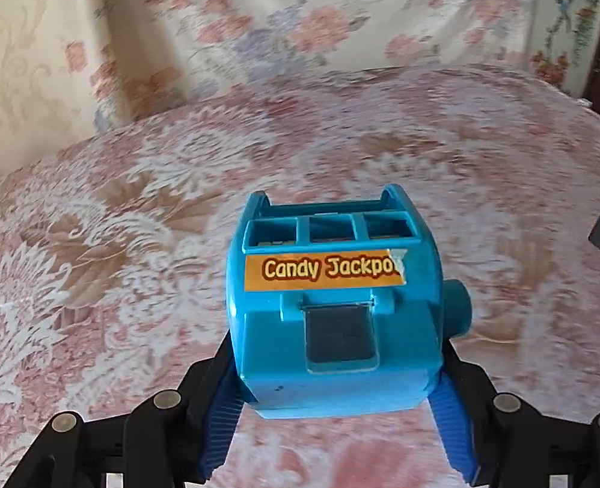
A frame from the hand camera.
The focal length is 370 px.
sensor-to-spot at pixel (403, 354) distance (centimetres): 7.9
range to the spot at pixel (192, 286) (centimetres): 27.7
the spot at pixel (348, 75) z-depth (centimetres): 56.2
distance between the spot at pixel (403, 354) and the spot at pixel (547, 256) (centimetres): 26.8
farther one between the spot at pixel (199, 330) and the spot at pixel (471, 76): spot at pixel (471, 76)
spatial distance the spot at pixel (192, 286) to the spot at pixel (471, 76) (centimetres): 59.7
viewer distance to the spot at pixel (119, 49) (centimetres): 56.8
